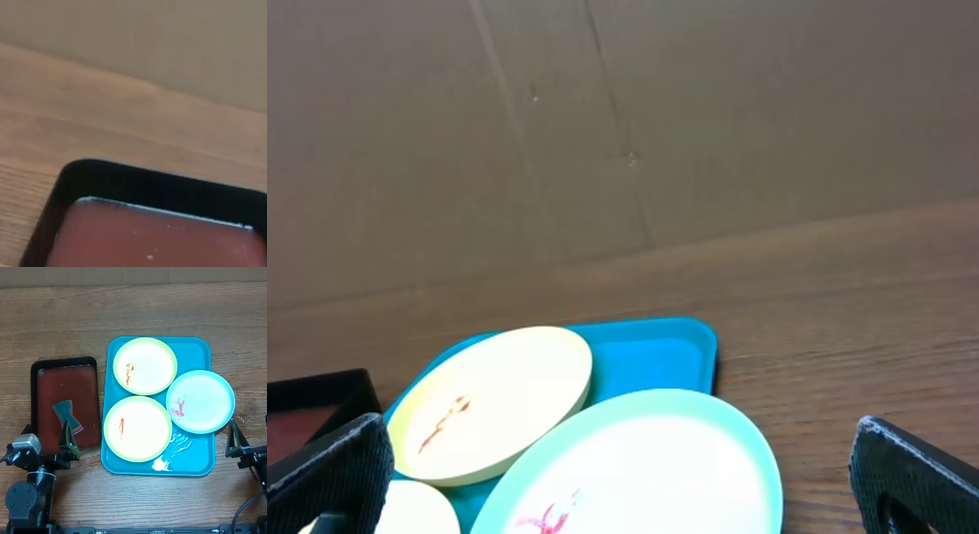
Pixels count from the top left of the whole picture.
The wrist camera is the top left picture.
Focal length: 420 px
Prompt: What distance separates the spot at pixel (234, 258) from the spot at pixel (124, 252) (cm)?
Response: Roughly 8.9 cm in a straight line.

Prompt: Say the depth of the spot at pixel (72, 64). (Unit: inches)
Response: I'd estimate 24.2 in.

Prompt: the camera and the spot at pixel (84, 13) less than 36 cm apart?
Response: No.

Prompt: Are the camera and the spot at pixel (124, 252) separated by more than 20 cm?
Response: Yes.

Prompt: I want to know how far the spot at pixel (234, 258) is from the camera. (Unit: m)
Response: Close to 0.325 m.

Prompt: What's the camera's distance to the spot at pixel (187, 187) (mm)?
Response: Its depth is about 345 mm.

